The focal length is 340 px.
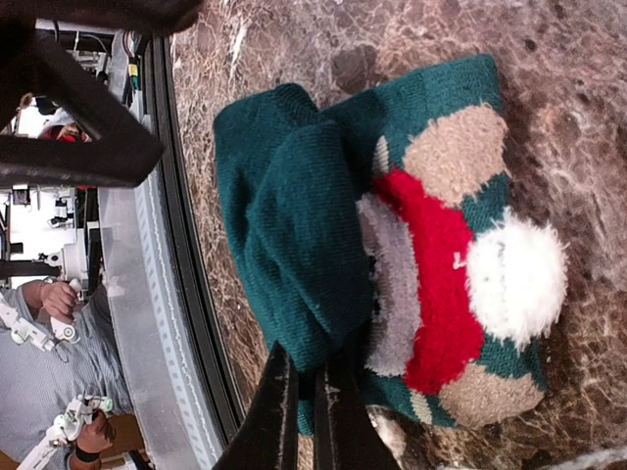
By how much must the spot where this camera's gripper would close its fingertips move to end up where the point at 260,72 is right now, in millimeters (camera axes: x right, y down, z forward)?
(-19, -97, 45)

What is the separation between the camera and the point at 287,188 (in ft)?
0.226

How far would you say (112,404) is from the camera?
0.757 meters

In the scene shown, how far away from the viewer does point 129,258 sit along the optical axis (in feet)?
1.119

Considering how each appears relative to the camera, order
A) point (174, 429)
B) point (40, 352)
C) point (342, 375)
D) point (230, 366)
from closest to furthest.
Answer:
point (342, 375) < point (230, 366) < point (174, 429) < point (40, 352)

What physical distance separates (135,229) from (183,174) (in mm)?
144

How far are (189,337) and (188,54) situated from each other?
18.7cm

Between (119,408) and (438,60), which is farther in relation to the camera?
(119,408)

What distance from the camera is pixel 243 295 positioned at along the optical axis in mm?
147

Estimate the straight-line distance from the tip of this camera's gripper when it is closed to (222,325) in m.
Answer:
0.098

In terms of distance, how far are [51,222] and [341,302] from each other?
11.753ft

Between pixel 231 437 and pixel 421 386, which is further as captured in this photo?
pixel 231 437

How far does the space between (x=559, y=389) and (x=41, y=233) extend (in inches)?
142.58

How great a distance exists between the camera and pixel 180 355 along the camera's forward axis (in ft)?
0.721

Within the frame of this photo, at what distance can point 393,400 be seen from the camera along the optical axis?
75 mm

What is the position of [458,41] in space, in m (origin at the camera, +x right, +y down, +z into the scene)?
(0.036, -0.045, 0.063)

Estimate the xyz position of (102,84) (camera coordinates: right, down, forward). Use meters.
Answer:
(-0.057, -0.043, 0.077)

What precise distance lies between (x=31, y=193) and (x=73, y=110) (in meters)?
3.691

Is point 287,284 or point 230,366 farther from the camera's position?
point 230,366

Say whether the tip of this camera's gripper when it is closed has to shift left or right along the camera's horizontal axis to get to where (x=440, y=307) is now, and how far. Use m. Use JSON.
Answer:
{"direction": "right", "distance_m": 0.027}

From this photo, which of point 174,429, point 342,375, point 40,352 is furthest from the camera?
point 40,352

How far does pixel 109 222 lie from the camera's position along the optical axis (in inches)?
18.52

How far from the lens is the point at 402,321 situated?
7.3cm

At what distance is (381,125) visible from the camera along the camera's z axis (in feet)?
0.235

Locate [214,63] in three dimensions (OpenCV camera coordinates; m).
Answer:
(-0.048, -0.092, 0.158)

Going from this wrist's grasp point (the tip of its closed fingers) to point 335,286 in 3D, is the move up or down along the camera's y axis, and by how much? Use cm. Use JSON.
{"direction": "up", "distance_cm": 1.9}

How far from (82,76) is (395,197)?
0.300 ft
